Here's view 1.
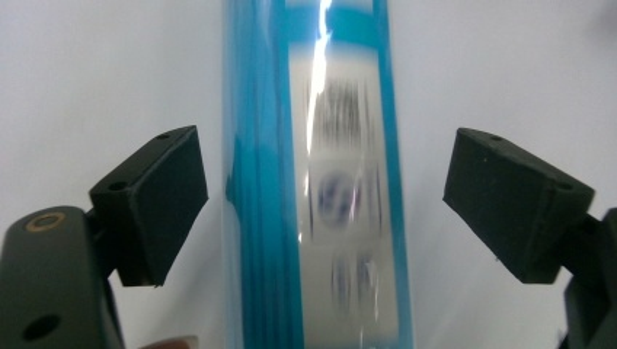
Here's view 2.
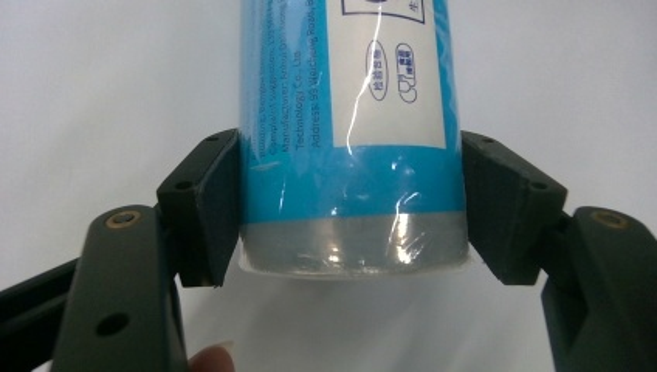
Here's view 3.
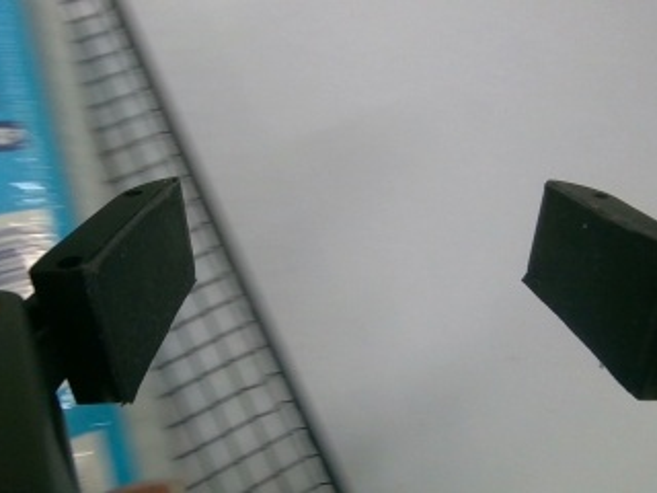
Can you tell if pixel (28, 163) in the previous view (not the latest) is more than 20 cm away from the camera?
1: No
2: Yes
1

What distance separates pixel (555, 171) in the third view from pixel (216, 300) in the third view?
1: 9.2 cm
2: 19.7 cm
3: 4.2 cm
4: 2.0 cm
2

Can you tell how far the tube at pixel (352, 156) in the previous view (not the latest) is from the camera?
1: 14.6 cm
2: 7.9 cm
2

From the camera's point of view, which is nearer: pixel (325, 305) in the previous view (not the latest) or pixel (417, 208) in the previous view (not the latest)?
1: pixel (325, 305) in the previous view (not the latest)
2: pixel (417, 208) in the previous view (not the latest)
2

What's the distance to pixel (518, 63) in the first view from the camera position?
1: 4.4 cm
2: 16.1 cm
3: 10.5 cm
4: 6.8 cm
2

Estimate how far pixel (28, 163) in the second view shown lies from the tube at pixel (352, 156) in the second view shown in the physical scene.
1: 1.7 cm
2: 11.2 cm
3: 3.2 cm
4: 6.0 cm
2

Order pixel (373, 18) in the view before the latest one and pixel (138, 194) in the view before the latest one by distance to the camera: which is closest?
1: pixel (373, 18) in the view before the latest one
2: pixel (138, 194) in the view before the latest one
1

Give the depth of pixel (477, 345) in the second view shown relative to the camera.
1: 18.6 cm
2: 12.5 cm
2

